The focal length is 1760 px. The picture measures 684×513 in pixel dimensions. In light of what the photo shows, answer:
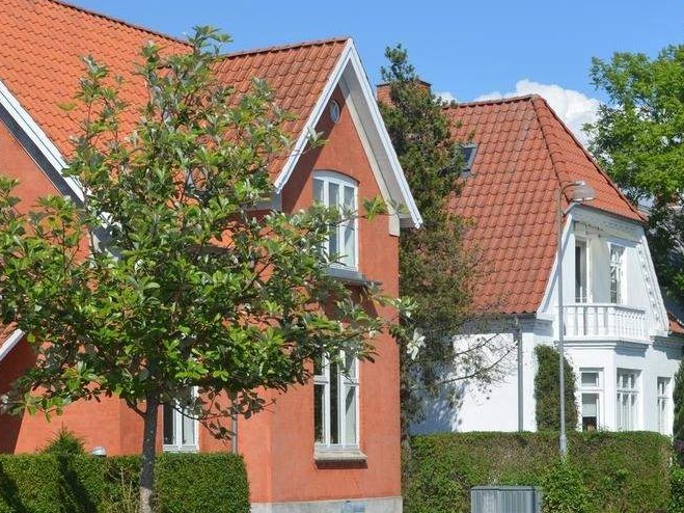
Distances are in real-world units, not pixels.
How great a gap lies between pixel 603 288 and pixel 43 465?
19.9 metres

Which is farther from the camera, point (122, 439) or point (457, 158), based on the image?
point (457, 158)

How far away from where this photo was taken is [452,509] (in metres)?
32.0

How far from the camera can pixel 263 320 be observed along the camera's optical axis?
1899cm

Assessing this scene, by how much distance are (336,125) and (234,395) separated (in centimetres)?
1085

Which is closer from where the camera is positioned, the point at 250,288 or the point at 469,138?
the point at 250,288

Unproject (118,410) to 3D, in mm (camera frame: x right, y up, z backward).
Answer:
(-3201, -2212, -25305)

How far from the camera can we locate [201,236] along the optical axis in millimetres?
18049

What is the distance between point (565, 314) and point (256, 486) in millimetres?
12167

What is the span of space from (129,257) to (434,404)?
1957cm

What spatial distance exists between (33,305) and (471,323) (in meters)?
18.3

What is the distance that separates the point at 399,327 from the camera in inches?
1109

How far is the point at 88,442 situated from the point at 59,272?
8.04 m

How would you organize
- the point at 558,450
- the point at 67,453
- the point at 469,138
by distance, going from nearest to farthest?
1. the point at 67,453
2. the point at 558,450
3. the point at 469,138

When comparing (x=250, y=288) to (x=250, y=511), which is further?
(x=250, y=511)

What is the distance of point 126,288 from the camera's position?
17.5m

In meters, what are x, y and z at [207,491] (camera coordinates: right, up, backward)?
(-1.89, -3.30, -24.71)

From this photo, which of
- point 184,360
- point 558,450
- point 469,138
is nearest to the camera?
point 184,360

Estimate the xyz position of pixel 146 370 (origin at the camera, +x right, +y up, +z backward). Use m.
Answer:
(-1.99, -1.16, -17.94)

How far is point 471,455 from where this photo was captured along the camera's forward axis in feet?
105

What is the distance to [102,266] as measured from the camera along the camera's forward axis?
17952mm

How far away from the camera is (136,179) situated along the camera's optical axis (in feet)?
60.6

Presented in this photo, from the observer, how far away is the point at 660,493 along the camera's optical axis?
109 feet
